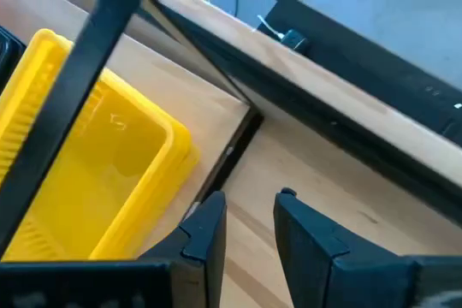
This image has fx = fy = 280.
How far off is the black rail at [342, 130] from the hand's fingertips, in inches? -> Approximately 4.9 inches
